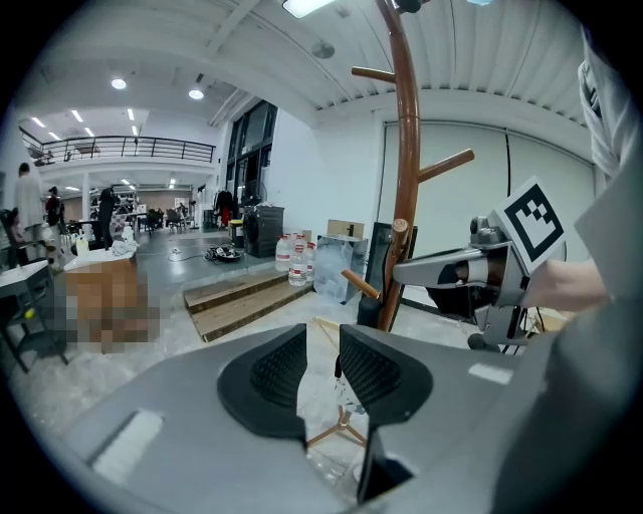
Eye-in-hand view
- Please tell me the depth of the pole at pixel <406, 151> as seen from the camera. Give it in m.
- 0.169 meters.
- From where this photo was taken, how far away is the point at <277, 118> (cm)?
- 255.7 centimeters.
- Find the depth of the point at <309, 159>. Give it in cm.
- 229.0 centimeters.
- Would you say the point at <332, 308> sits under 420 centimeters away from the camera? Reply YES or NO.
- YES.
